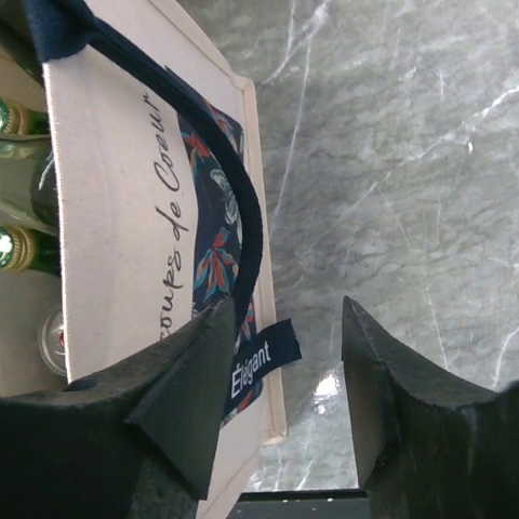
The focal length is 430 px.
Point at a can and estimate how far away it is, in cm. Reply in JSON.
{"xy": [51, 332], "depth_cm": 29.5}
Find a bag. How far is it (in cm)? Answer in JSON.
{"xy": [155, 188], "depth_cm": 19.6}
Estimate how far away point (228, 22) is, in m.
0.416
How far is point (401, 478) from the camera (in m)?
0.063
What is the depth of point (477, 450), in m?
0.043
